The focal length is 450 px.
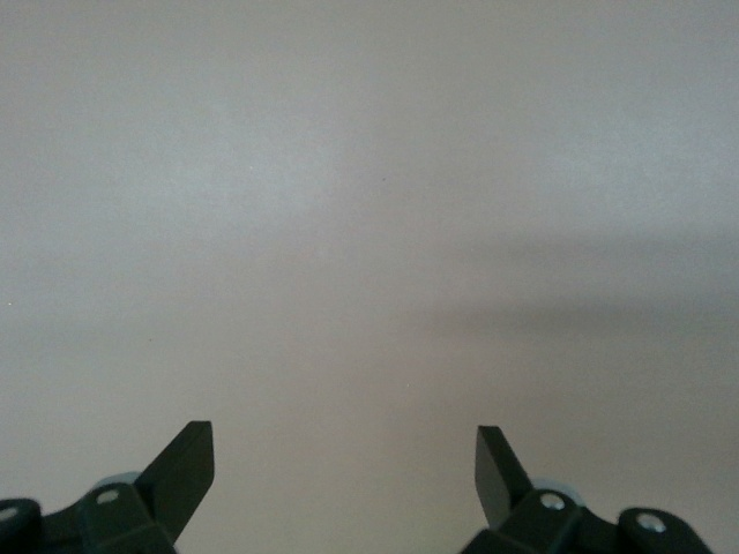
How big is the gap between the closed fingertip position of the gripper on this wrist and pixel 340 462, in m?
0.490

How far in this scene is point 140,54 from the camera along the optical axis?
1.802 ft

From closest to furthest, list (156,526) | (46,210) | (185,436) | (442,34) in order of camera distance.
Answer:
(156,526) < (185,436) < (442,34) < (46,210)

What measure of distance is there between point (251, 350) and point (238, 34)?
0.398m

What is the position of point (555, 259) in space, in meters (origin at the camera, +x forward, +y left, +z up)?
(0.565, -0.231, 0.029)

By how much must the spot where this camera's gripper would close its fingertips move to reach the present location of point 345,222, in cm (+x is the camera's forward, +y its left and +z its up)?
(40.5, 2.4, 13.8)

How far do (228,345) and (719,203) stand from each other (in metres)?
0.650

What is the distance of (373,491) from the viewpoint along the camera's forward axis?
0.620 m

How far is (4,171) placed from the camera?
57.7 cm

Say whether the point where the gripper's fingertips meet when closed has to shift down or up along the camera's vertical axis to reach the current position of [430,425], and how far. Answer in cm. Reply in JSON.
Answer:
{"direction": "down", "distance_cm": 13.1}

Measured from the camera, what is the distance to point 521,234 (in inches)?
22.13

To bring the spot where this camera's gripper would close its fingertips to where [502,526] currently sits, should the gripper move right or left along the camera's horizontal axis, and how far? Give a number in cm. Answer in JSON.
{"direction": "right", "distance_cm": 3.8}

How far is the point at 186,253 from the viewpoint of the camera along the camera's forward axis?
583 millimetres

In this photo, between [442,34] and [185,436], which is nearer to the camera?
[185,436]

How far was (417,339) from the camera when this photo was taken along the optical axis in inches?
23.11

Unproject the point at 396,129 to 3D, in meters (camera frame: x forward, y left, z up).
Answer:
(0.550, -0.029, 0.187)

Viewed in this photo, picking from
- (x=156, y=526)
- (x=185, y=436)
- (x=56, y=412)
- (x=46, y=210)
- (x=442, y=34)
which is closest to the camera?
(x=156, y=526)

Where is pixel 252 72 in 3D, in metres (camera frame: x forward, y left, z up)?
(0.547, 0.149, 0.258)

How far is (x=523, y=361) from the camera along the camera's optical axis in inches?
23.03

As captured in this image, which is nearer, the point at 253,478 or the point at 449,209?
the point at 449,209

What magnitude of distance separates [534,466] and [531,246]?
0.299m

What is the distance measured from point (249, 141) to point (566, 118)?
0.390 metres

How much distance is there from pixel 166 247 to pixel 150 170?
0.100m

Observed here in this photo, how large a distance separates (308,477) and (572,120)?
22.81 inches

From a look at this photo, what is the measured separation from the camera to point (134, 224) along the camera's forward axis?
580 mm

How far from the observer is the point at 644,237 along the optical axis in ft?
1.825

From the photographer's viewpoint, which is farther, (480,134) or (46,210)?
(46,210)
